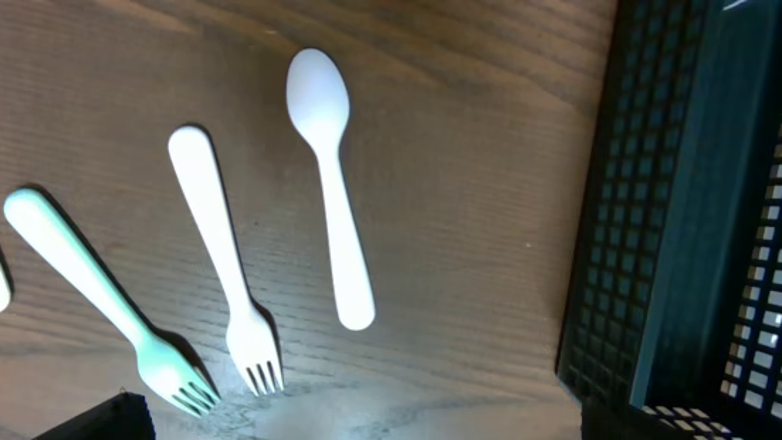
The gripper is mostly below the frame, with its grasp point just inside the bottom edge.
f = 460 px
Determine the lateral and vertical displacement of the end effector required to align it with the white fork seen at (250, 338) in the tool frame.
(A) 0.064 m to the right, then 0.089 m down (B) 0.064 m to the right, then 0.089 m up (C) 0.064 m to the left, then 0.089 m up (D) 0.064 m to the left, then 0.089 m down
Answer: (D) 0.064 m to the left, then 0.089 m down
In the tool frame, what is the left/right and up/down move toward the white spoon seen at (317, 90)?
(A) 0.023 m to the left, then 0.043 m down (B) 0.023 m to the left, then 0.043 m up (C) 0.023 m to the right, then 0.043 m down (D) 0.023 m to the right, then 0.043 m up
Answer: (B) 0.023 m to the left, then 0.043 m up
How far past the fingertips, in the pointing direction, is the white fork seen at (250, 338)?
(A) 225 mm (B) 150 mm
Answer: (B) 150 mm
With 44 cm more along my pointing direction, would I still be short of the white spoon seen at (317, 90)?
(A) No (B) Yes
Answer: (A) No
